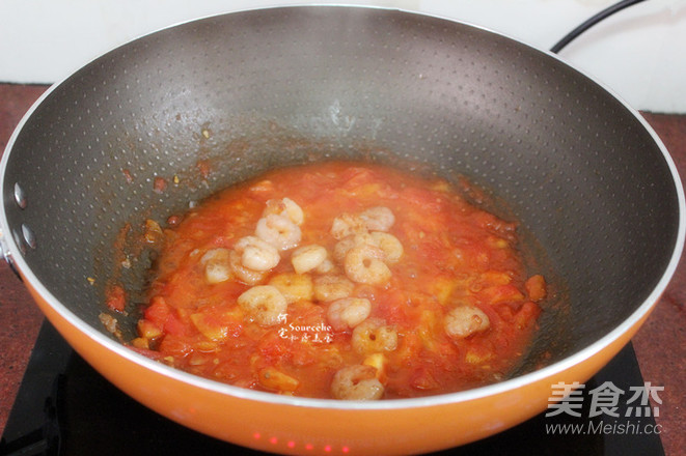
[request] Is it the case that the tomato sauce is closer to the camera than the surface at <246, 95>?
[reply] Yes
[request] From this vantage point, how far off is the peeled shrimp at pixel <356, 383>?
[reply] 453 mm
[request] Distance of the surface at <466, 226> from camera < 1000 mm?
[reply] Yes
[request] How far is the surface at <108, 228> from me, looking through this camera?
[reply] 541 mm
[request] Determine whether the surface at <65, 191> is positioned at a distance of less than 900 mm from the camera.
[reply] Yes
